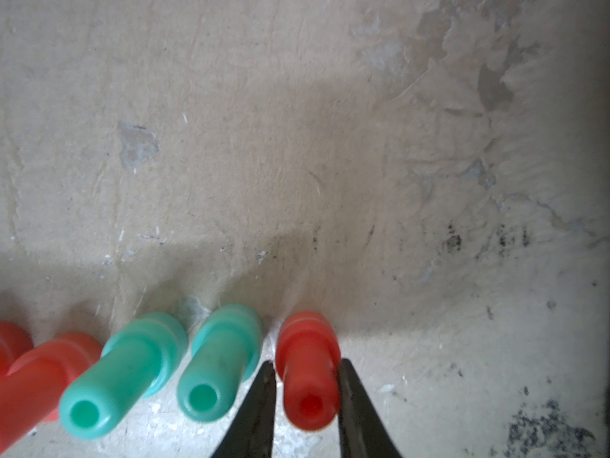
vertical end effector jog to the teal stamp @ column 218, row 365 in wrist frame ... up by 1.7 cm
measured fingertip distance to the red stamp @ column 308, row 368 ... 1.3 cm
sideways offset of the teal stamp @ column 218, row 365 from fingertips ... left by 2.7 cm
